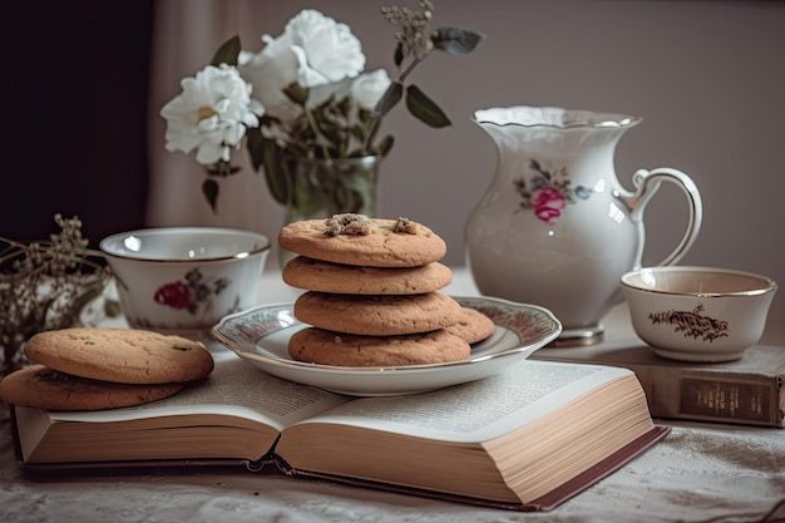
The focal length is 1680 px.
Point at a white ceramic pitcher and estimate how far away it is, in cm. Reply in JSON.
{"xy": [563, 215], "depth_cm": 96.1}
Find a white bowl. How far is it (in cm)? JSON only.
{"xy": [184, 275], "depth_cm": 98.3}
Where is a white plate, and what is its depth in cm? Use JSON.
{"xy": [389, 380], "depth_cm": 81.8}
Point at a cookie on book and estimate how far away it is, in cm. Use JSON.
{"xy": [122, 355], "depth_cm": 83.4}
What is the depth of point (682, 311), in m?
0.891
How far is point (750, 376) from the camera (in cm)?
87.6
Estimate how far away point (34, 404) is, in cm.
82.8
